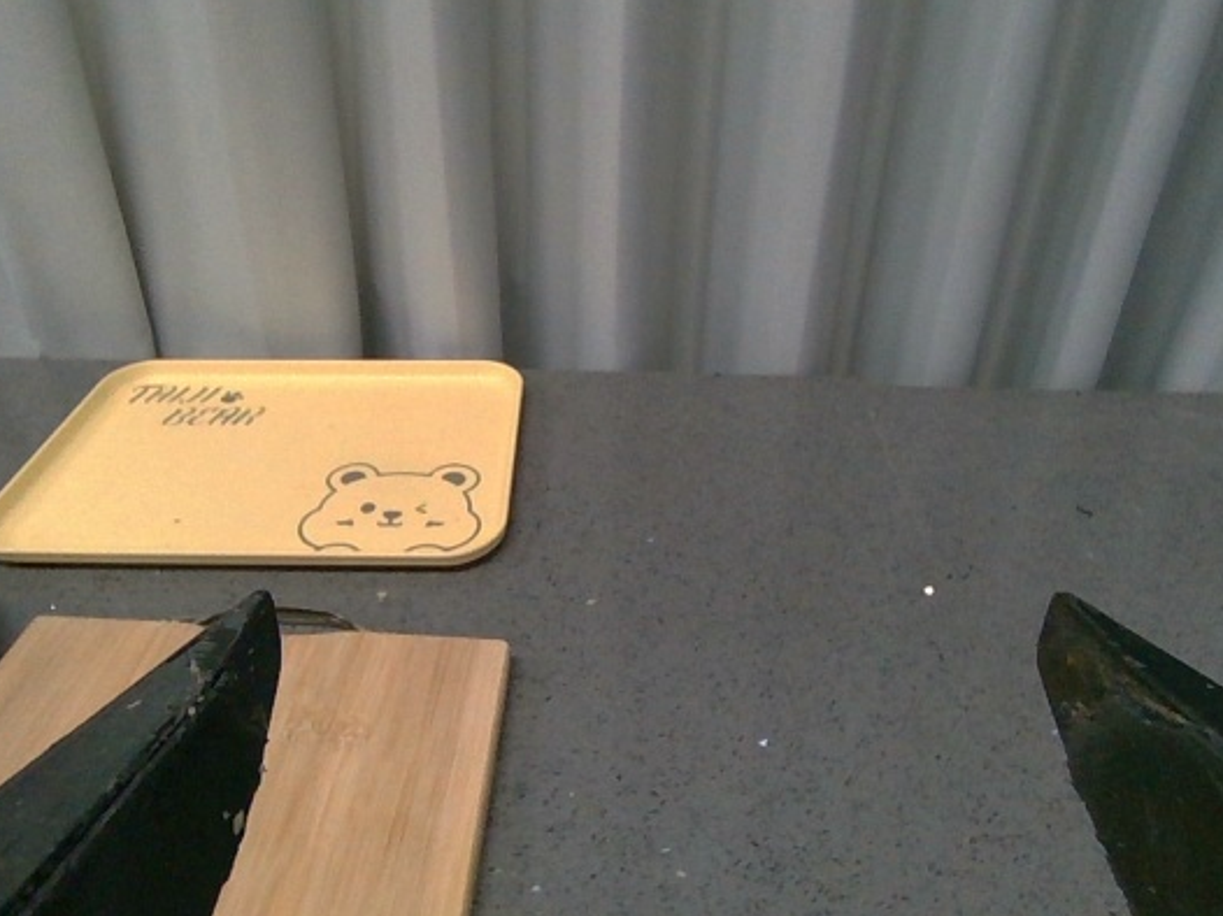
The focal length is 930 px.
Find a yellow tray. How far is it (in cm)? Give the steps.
Position in the image: (194, 461)
Endpoints: (26, 462), (512, 462)
Size in pixels = 512 − 26 = 486 px
Actual size ≈ 31.6 cm
Depth = focal length × actual size ÷ size in pixels = 930 × 31.6 ÷ 486 = 60.5 cm
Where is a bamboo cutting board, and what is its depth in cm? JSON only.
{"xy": [359, 852], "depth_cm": 35.1}
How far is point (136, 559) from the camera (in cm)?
52.4
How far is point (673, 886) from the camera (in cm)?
35.7
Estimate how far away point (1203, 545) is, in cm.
53.7
